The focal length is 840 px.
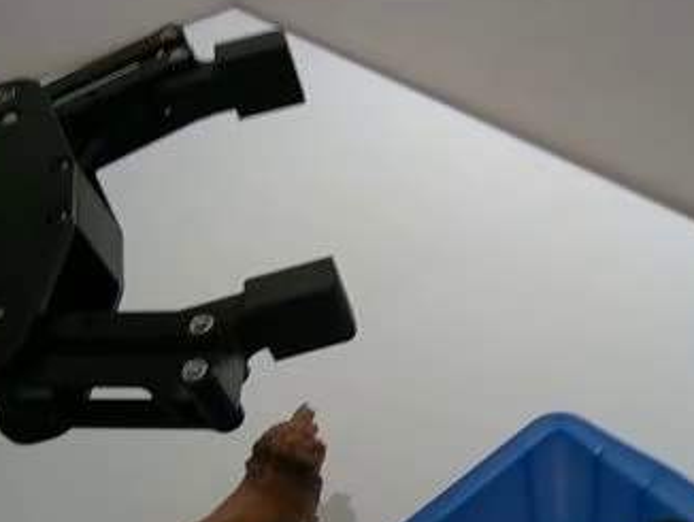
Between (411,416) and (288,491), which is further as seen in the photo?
(411,416)

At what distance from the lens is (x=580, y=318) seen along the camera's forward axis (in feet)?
1.543

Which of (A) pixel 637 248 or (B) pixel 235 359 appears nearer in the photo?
(B) pixel 235 359

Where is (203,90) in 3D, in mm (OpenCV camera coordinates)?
(-35, -42, 221)

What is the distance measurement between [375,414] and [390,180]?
8.61 inches

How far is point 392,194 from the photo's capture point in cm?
60.2

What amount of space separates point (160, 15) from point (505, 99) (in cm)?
43.3

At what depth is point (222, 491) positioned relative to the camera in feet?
1.394

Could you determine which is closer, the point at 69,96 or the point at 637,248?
the point at 69,96

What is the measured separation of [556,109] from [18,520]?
17.11 inches

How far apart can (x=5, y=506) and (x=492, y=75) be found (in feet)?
1.457

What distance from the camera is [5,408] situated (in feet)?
0.566

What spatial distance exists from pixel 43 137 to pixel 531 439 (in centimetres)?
20.6

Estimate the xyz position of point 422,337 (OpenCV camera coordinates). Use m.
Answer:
(0.044, 0.045, 0.486)

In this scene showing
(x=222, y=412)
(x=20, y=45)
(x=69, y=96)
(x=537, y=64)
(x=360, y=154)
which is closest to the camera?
(x=222, y=412)

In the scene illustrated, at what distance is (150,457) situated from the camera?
0.453 m

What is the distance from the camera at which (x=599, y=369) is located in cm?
43.8

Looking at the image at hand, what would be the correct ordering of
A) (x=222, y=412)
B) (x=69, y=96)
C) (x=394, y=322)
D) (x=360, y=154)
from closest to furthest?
(x=222, y=412), (x=69, y=96), (x=394, y=322), (x=360, y=154)

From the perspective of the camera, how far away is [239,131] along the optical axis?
712 mm

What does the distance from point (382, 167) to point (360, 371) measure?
204 mm

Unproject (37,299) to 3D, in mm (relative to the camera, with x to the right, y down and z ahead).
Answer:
(-61, 8, 173)

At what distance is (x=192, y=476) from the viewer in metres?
0.437

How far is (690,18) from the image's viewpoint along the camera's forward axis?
482 mm
